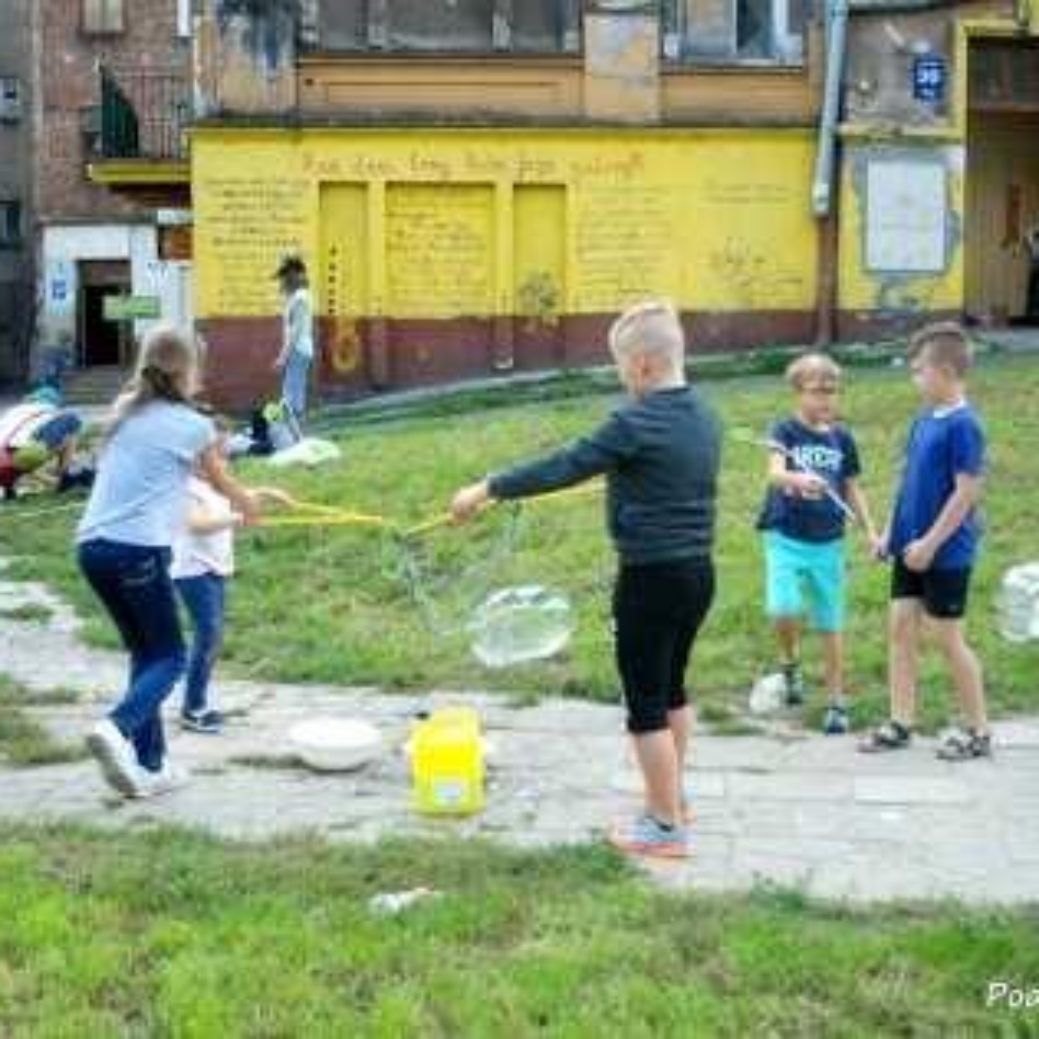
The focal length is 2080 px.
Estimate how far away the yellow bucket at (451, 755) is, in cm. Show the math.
Edge pixels: (446, 707), (446, 816)
Physical span ≈ 38.2 cm
Span in the image = 816 - 707 = 109 px
Depth = focal length × physical span / span in the image = 2080 × 38.2 / 109 = 729.0 cm
